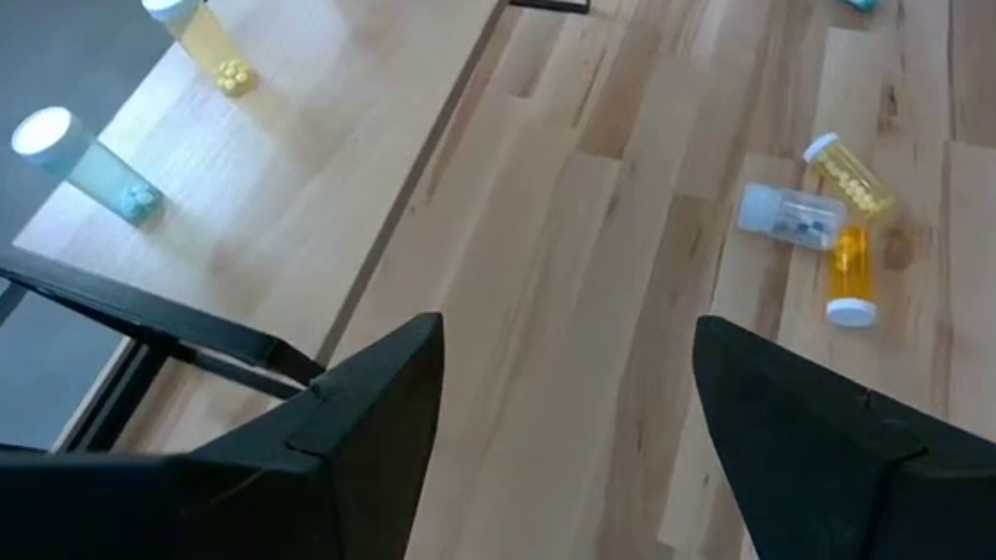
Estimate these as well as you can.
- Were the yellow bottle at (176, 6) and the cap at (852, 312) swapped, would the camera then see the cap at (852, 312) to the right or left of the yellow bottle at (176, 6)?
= left
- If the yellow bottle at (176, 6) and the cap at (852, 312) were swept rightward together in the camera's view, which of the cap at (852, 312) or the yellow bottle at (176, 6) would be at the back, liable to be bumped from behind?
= the yellow bottle
